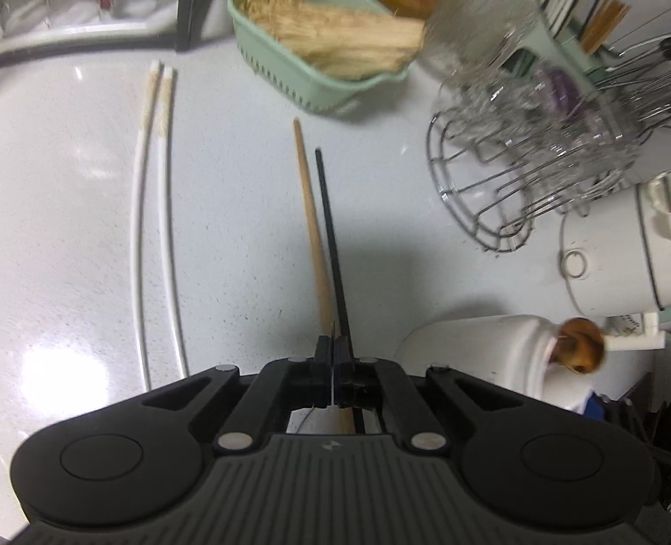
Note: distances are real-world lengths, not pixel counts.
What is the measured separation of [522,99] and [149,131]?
29.4 centimetres

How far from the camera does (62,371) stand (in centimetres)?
14.8

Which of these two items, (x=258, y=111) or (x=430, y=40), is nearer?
(x=258, y=111)

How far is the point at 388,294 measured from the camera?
0.815 feet

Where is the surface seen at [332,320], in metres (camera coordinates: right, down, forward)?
(-0.002, 0.033, 0.227)

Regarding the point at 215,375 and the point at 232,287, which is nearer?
the point at 215,375

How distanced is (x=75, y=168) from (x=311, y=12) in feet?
0.678

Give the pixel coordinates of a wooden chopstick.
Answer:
(310, 221)

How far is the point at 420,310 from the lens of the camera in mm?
258

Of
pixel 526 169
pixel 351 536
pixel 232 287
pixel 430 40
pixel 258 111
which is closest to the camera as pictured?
pixel 351 536

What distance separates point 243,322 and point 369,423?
0.377 feet

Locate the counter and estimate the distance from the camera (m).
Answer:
(71,256), 0.162 m

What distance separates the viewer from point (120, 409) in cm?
6.2

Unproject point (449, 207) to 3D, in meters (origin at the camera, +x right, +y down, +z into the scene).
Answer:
(0.105, -0.060, 0.289)

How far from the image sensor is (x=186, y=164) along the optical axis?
20.3 centimetres

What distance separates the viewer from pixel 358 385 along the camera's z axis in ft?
0.349

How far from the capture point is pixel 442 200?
28.8cm

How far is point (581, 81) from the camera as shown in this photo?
0.839 feet

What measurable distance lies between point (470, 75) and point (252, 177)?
21.1 cm
